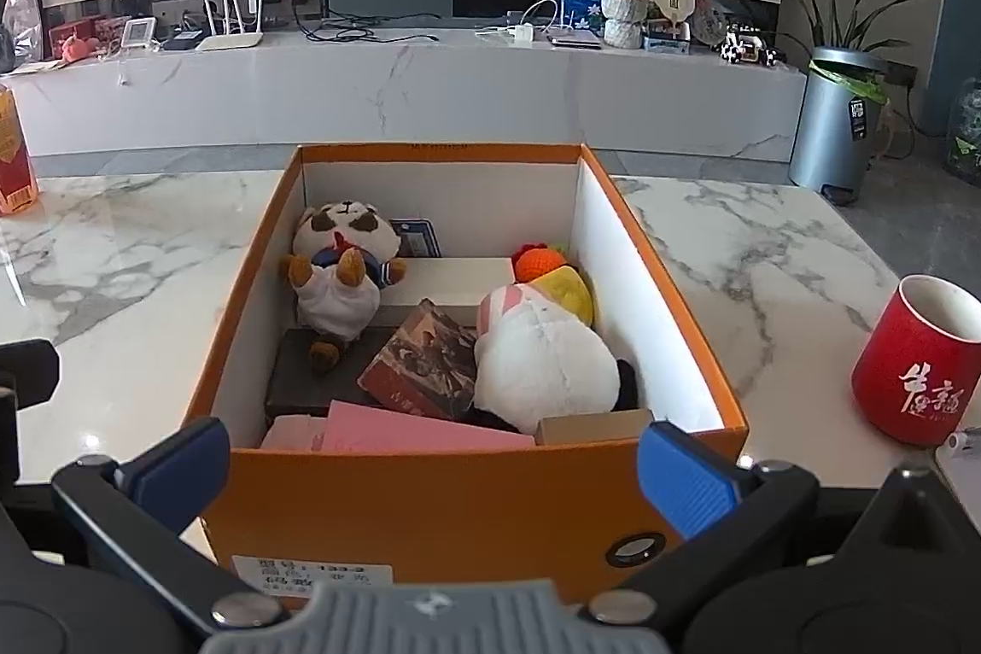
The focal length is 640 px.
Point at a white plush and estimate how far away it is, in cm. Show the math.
Pixel: (541, 354)
Endpoints: (474, 357), (617, 362)
Span in pixels = √((617 - 474)² + (362 - 357)²) = 143 px
Actual span ≈ 7.8 cm
Distance from the camera = focal length · actual span / span in pixels = 640 · 7.8 / 143 = 34.9 cm
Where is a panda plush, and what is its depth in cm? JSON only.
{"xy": [345, 253], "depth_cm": 35.1}
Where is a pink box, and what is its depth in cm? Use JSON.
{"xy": [412, 430], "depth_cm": 28.8}
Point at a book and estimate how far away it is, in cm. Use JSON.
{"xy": [422, 359], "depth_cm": 34.8}
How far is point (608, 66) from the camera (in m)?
1.71
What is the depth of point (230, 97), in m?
1.78
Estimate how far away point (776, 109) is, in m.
1.74
